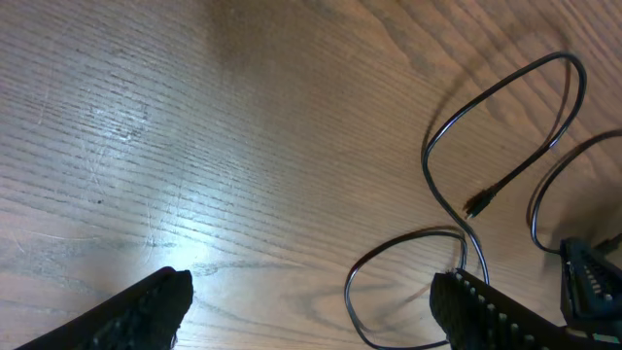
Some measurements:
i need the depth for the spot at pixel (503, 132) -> 26.9 cm
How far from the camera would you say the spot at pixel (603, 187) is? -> 34.9 cm
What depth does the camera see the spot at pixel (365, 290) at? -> 31.3 cm
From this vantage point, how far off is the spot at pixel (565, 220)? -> 35.9 cm
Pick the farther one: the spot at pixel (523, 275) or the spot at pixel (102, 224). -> The spot at pixel (523, 275)
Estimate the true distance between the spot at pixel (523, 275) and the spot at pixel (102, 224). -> 44.9 cm
